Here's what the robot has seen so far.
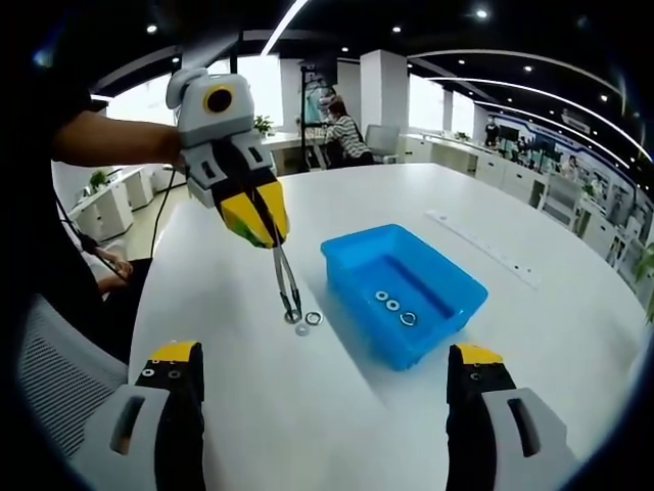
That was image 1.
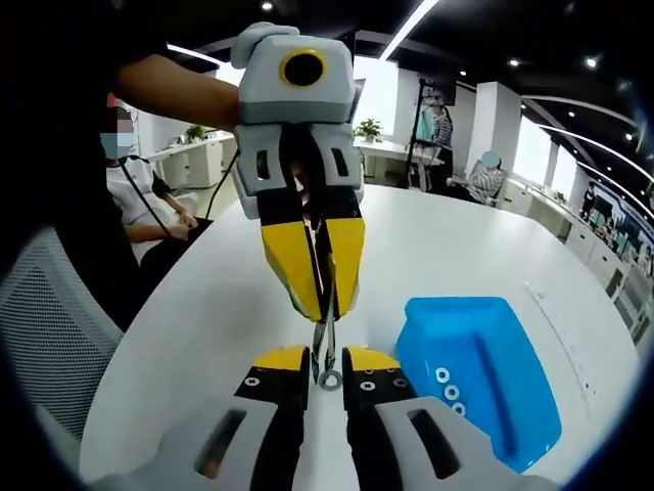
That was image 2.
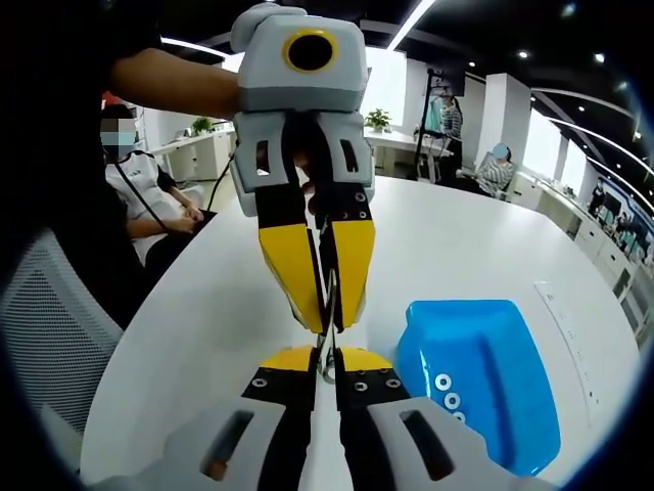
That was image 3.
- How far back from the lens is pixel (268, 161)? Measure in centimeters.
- I'd estimate 10.3 cm.
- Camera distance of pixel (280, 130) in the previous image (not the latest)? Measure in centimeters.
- That's 12.1 cm.
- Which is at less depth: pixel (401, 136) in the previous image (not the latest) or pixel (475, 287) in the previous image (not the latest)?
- That would be pixel (475, 287) in the previous image (not the latest).
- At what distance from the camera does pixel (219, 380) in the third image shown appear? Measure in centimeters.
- Maybe 13.7 cm.
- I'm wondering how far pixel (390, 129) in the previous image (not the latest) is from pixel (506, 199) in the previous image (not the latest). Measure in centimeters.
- Somewhere around 247.2 cm.
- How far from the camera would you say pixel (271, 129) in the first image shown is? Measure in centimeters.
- Maybe 279.8 cm.
